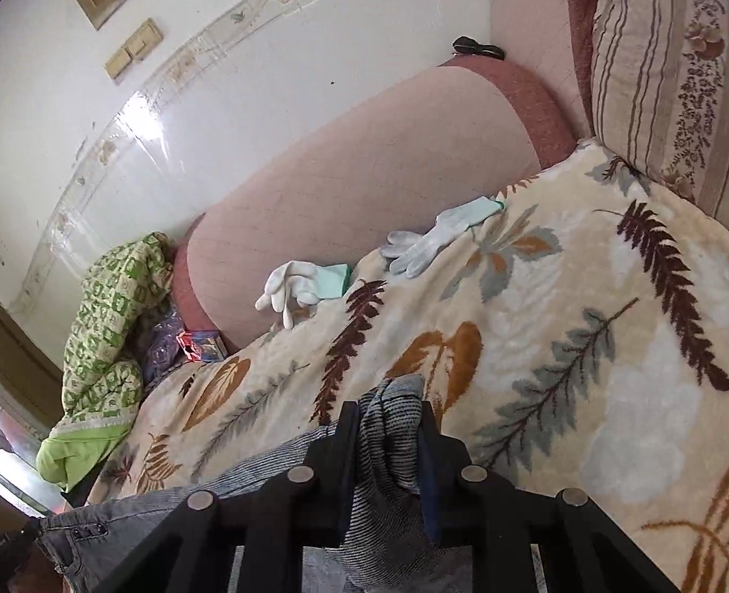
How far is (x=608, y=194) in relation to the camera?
31.9 centimetres

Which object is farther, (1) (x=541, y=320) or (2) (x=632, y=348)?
(1) (x=541, y=320)

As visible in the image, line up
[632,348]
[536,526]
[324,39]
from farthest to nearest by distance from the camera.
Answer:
[324,39], [632,348], [536,526]

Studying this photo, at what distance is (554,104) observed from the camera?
1.421 ft

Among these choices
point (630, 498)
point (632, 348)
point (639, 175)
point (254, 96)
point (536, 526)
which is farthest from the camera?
point (254, 96)

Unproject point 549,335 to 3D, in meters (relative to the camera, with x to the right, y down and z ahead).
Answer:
(0.157, 0.031, 0.251)

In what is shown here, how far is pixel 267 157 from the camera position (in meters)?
0.71

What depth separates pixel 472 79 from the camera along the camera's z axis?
0.45 meters

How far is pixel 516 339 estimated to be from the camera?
27.0cm

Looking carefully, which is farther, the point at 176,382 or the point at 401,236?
the point at 176,382

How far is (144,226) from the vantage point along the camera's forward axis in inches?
29.56

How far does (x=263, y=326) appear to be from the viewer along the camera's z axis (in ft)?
1.84

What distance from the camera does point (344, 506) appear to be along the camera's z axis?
6.9 centimetres

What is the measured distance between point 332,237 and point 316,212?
0.05m

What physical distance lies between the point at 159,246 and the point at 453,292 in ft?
2.00

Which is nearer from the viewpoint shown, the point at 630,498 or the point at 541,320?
the point at 630,498

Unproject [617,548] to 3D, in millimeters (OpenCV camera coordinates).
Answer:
(52, 51, 38)

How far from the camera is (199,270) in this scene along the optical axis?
1.833 ft

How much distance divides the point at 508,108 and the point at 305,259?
1.326 ft

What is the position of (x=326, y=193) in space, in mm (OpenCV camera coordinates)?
(-59, -159, 497)

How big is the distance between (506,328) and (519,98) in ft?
1.31

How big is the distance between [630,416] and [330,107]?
757 millimetres

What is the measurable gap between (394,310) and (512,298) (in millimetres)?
137
